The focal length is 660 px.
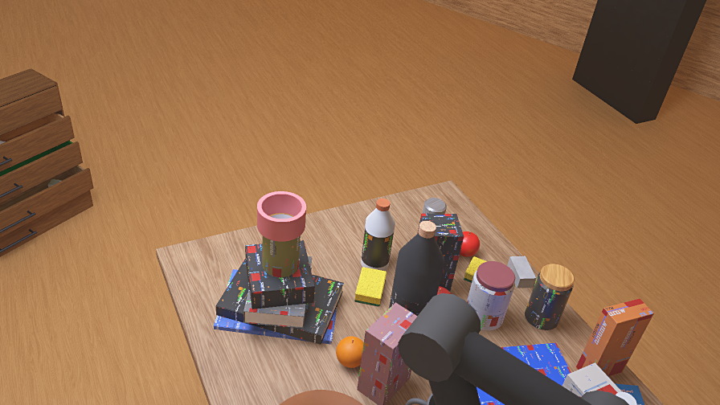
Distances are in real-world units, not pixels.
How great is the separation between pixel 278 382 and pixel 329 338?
5.52 inches

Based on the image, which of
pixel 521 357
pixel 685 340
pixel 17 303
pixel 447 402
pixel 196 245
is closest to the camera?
pixel 447 402

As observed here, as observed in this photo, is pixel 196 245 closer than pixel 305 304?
No

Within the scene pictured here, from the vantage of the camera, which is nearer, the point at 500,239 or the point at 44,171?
the point at 500,239

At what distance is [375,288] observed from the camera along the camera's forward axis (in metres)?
1.442

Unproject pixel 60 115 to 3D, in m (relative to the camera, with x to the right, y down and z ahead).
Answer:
(-1.188, -0.346, 2.603)

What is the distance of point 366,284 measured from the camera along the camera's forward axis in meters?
1.449

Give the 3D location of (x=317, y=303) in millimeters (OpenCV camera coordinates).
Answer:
(-90, 212, 1378)

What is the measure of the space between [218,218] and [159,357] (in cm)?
76.0

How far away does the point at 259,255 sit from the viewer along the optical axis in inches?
53.38

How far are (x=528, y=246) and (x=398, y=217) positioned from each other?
1.369 metres

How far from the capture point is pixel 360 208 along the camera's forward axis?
1.704 meters

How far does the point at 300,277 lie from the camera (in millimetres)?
1316

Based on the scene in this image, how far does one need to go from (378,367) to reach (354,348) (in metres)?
0.100

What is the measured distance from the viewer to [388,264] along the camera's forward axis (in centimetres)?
154.2

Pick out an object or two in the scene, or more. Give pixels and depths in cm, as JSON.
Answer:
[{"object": "jar", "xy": [492, 293], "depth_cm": 134.0}, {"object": "box", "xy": [615, 337], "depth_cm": 124.7}, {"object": "bottle", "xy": [378, 237], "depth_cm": 145.6}]

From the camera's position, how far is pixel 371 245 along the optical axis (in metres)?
1.476

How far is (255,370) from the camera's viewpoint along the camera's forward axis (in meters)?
1.279
